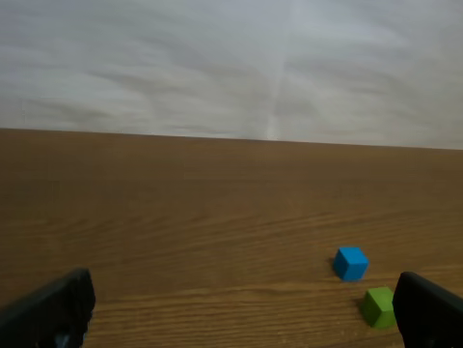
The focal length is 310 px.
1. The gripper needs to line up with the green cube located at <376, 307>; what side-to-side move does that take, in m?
right: 0.123
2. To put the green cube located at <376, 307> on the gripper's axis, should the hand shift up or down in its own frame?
down
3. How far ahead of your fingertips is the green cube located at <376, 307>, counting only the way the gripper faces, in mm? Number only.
150
